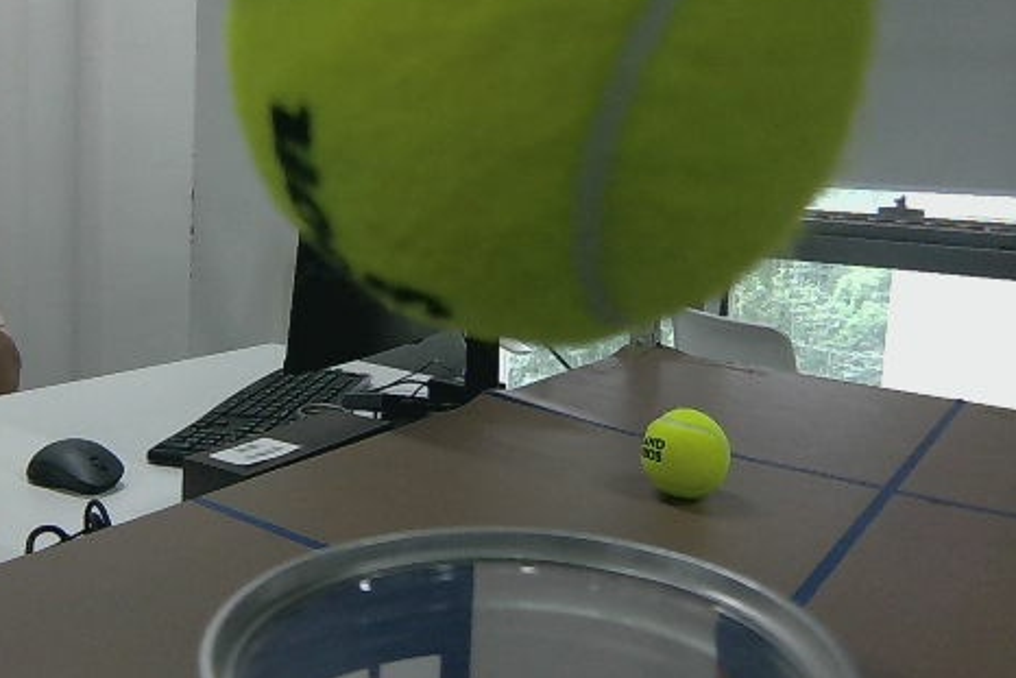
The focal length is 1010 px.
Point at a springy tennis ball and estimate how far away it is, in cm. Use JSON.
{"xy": [548, 70], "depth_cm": 10.8}
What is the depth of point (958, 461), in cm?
91.3
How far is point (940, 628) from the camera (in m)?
0.588
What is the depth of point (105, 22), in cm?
243.3
